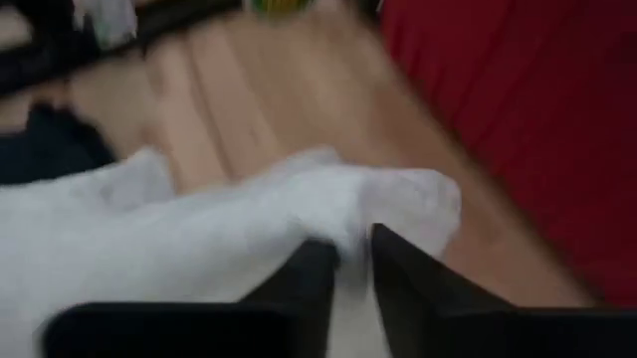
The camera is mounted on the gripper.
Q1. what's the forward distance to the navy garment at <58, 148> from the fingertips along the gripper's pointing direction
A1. ~23.5 cm.

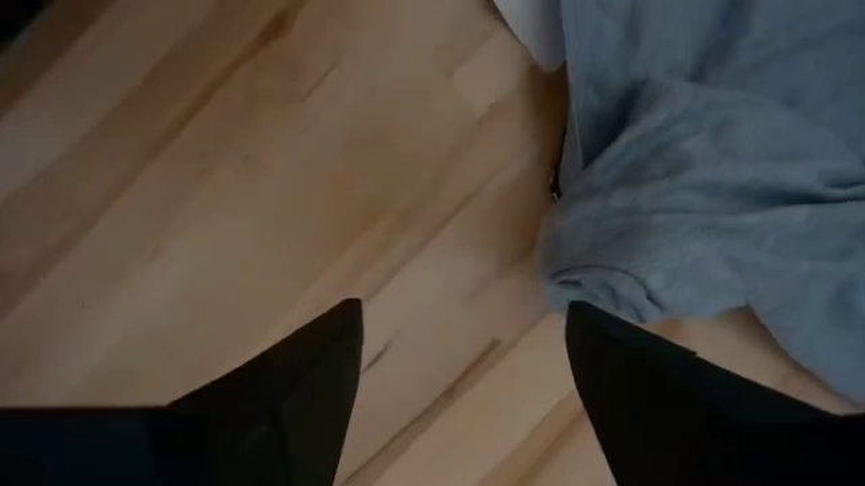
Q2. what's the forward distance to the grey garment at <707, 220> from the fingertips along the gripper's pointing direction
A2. ~11.0 cm.

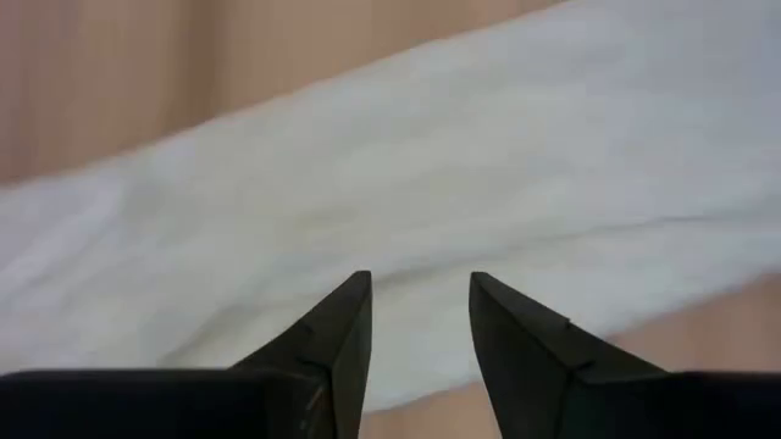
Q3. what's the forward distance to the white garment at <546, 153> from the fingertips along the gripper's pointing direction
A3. ~14.6 cm.

